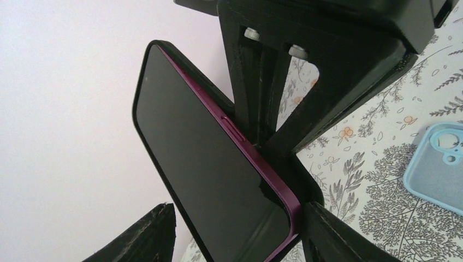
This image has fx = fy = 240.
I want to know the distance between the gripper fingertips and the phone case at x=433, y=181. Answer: 22.0 cm
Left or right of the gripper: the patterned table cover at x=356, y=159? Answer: right
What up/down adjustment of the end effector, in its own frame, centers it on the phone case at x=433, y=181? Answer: down 6.2 cm
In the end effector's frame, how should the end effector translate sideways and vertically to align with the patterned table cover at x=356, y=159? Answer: right 14.3 cm and down 7.8 cm
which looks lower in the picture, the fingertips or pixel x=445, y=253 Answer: pixel x=445, y=253
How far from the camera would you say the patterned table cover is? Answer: 27.9 cm
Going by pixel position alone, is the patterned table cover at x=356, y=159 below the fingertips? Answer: no
